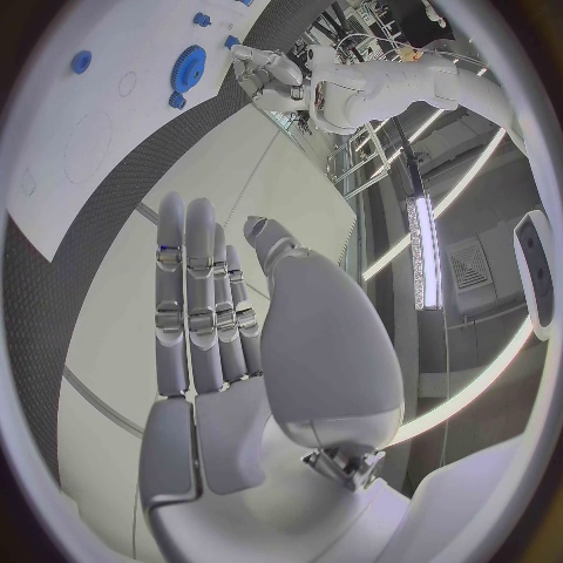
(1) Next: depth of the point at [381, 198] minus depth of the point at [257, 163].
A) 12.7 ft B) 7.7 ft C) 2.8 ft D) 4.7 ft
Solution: D
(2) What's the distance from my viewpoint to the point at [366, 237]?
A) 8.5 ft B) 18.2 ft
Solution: A
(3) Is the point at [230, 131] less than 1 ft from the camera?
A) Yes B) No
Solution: B
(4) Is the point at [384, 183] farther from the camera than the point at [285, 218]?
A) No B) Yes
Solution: B
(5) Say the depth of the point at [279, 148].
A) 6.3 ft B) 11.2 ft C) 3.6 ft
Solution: C
